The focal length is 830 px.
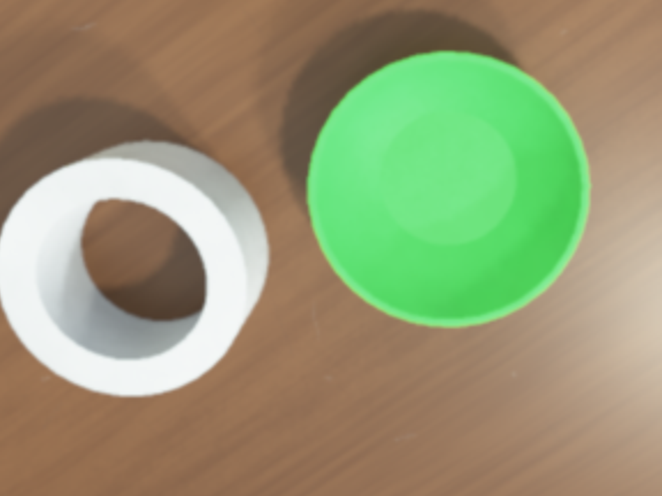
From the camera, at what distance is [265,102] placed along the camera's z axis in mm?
404

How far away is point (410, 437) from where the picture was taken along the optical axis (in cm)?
44.5

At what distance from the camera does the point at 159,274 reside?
436 mm

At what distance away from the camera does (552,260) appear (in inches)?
14.78

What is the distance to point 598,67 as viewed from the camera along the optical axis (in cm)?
37.9

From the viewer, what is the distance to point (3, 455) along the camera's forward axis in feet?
1.560

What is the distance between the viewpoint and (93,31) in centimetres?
40.5

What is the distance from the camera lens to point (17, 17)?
40.8 cm

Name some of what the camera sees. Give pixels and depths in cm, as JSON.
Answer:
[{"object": "bowl", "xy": [449, 189], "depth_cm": 40.1}]
